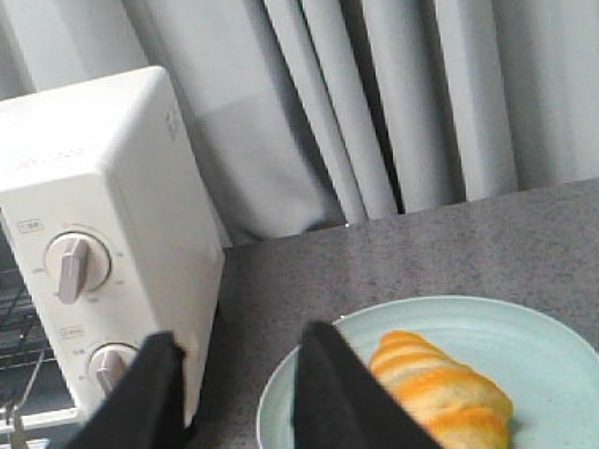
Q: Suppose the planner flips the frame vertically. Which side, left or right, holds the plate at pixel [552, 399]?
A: Right
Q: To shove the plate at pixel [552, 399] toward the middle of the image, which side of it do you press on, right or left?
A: Right
